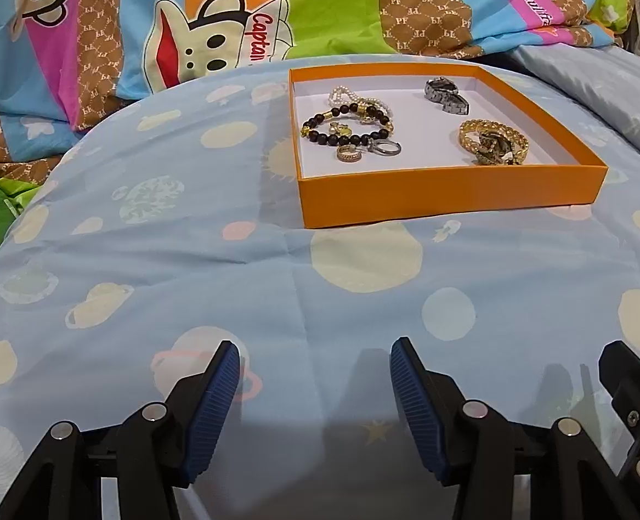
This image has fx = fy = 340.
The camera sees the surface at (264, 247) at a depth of 6.9 inches.
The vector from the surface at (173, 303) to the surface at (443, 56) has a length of 18.5 inches.
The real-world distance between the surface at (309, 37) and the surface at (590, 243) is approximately 17.0 inches.
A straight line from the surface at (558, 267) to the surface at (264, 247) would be 6.2 inches long.
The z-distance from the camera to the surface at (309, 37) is 15.9 inches.
